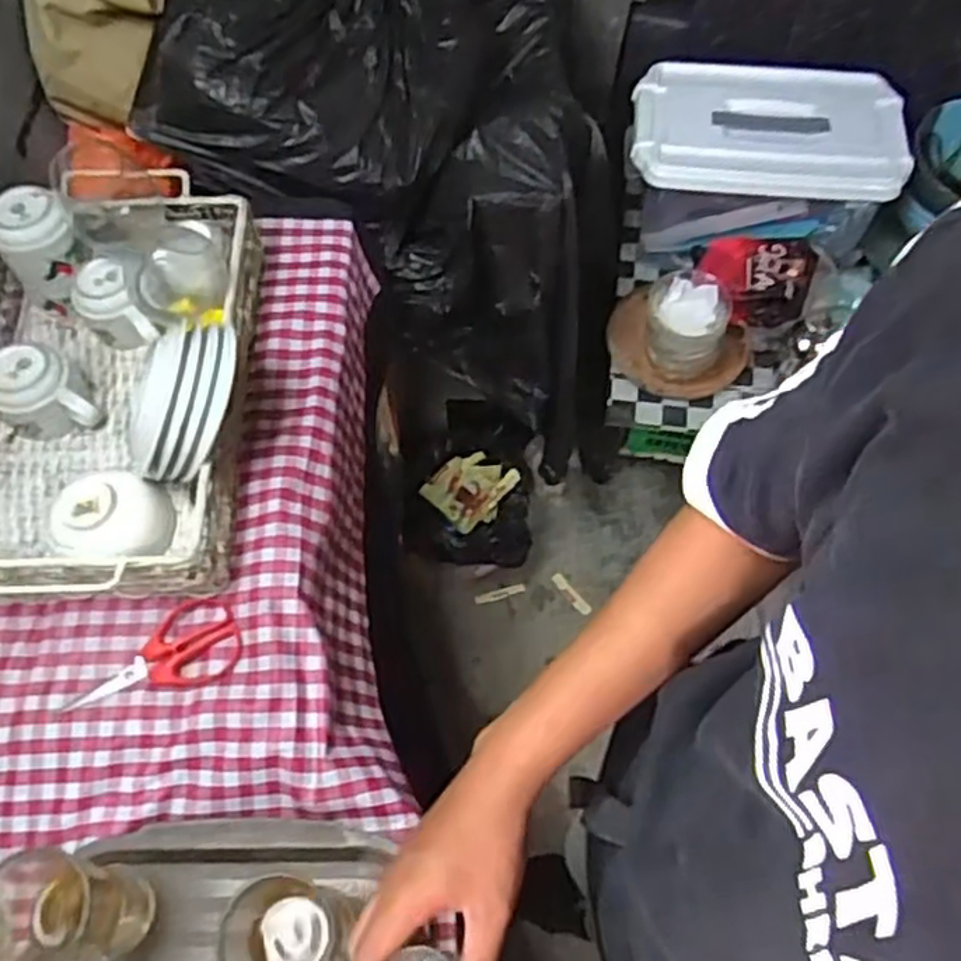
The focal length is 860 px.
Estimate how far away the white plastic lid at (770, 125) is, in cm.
125.1
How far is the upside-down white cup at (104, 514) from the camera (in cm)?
76.7
